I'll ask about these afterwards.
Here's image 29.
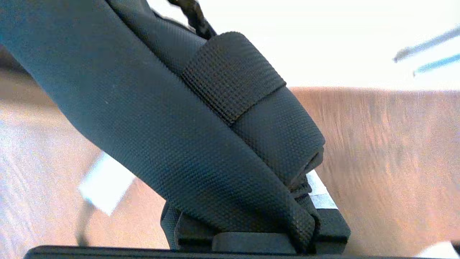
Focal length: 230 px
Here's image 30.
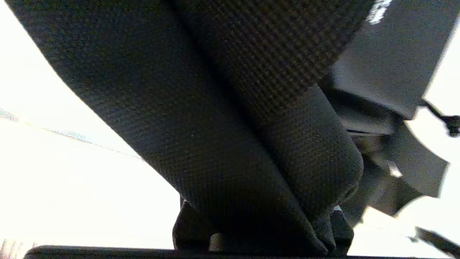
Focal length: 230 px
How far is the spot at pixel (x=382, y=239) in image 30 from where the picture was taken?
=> Around 19.0 in
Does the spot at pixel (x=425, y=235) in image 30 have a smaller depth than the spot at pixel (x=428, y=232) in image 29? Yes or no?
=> Yes
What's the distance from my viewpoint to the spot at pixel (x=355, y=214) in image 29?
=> Around 32.7 in
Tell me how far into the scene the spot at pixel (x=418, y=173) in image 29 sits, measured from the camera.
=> Around 33.4 in
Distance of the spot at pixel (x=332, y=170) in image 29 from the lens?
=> Around 32.6 in
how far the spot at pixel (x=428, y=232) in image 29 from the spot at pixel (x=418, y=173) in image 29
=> Around 8.8 in
